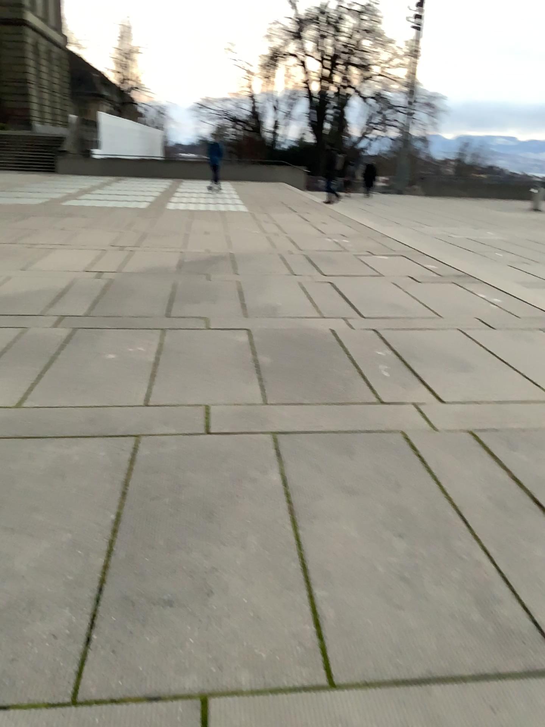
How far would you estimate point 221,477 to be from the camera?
2.90m

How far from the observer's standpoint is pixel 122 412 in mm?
3559

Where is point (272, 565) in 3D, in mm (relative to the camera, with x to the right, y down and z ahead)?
(4, 794, 2281)

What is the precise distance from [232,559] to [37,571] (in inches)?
28.4

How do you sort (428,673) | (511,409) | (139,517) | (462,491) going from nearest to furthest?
(428,673) → (139,517) → (462,491) → (511,409)

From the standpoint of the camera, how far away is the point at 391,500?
275cm

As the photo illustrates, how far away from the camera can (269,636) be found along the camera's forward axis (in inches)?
76.8

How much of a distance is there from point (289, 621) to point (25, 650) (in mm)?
835

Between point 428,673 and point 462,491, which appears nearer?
point 428,673

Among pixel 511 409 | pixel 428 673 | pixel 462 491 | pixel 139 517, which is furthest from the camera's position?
pixel 511 409

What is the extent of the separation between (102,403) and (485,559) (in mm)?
2329

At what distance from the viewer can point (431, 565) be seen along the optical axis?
7.62 ft

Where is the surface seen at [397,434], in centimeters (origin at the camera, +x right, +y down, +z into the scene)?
(71, 45, 341)

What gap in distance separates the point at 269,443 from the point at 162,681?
1.61 m

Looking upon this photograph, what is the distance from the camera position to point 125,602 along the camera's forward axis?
207 centimetres

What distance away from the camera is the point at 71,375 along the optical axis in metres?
4.08

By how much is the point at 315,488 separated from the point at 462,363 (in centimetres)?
219

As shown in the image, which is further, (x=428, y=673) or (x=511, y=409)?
(x=511, y=409)

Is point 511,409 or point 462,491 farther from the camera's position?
point 511,409

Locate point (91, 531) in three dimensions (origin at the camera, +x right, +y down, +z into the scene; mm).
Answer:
(-733, 713, 2445)

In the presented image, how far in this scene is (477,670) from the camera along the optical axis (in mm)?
1845

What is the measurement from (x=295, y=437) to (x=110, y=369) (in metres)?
1.56

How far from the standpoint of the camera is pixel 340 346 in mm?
4789
